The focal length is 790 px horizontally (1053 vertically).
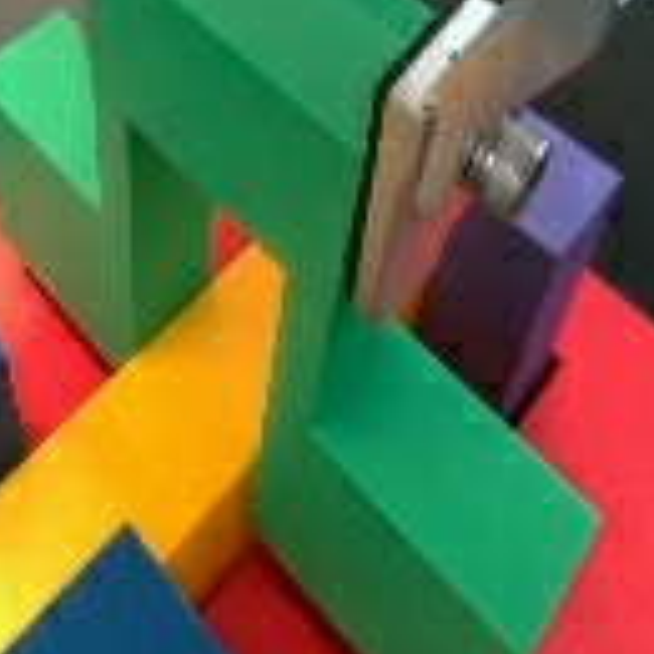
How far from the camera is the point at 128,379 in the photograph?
188mm

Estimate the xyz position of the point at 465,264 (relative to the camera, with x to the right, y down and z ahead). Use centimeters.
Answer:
(3.5, -1.2, 21.0)

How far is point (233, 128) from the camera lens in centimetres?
12.4

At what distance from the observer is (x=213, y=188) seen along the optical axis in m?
0.136

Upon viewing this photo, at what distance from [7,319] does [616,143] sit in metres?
0.232

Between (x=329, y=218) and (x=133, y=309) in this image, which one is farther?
(x=133, y=309)

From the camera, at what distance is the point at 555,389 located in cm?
24.0

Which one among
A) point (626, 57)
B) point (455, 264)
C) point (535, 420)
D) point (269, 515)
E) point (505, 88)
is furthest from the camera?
point (626, 57)

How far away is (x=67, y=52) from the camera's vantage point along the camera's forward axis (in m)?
0.188

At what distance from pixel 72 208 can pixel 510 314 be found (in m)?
0.110

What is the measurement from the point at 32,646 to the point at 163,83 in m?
0.075

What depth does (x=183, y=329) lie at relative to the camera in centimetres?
19.8

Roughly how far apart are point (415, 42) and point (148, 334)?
0.102 metres

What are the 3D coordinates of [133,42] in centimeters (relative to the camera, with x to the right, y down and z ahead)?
(-3.3, -3.7, 13.2)

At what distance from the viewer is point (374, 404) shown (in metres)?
0.157

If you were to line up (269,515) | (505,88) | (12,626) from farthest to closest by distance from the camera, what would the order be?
(269,515)
(12,626)
(505,88)

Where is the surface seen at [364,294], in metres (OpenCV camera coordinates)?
(0.005, -0.004, 0.122)

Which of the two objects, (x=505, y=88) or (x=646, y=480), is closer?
(x=505, y=88)

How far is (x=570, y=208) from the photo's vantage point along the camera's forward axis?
19.7cm

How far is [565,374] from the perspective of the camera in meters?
0.243

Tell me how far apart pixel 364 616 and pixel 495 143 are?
0.090 metres

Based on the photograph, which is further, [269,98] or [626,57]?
[626,57]
